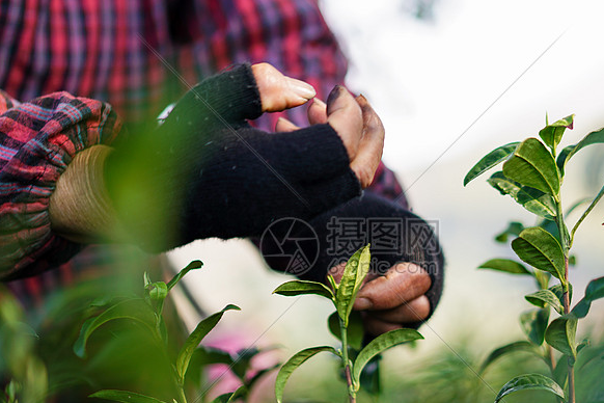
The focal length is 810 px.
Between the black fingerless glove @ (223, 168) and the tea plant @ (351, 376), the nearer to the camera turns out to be the tea plant.
